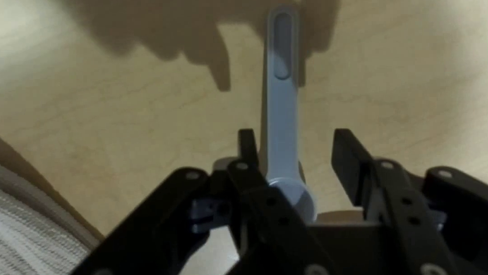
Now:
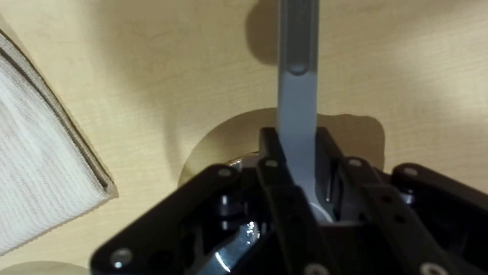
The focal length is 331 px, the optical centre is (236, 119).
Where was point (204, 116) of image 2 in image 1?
hidden
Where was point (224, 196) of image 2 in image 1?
on the gripper
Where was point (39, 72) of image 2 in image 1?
[65, 208]
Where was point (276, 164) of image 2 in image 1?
on the gripper
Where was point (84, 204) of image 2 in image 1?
out of view
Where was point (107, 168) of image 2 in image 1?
out of view
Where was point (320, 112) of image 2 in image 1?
hidden
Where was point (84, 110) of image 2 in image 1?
hidden
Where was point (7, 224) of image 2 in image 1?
out of view
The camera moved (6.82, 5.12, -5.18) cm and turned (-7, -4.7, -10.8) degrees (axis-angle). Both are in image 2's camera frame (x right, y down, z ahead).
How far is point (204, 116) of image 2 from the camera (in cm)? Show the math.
Match in image 1: hidden, so can't triangulate
Estimated depth ≈ 29.3 cm
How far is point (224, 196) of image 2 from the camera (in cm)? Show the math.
Match in image 1: it moves with the camera, so can't triangulate
Estimated depth ≈ 11.2 cm
